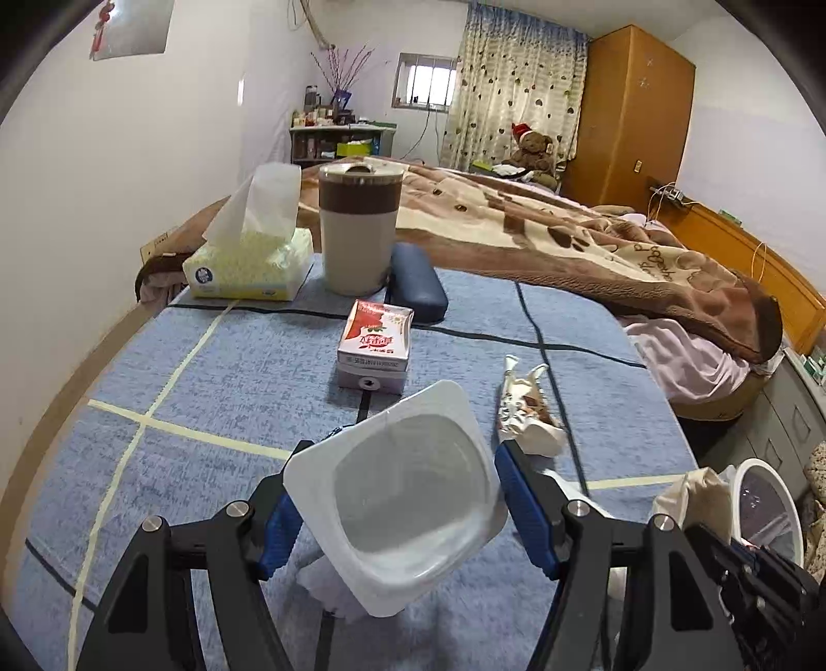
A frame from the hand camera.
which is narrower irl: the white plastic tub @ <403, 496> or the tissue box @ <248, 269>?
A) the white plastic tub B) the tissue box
A)
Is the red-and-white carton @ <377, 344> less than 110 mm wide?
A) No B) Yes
B)
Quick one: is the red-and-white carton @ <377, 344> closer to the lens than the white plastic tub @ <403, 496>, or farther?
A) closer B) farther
B)
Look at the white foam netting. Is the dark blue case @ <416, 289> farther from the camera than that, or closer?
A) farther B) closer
A)
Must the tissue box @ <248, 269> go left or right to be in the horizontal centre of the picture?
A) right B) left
A)
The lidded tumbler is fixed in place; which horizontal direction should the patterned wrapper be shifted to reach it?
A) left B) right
A)
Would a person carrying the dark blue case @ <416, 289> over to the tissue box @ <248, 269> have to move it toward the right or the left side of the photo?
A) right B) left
B)
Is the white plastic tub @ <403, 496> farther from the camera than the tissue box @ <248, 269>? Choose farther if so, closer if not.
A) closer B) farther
A)
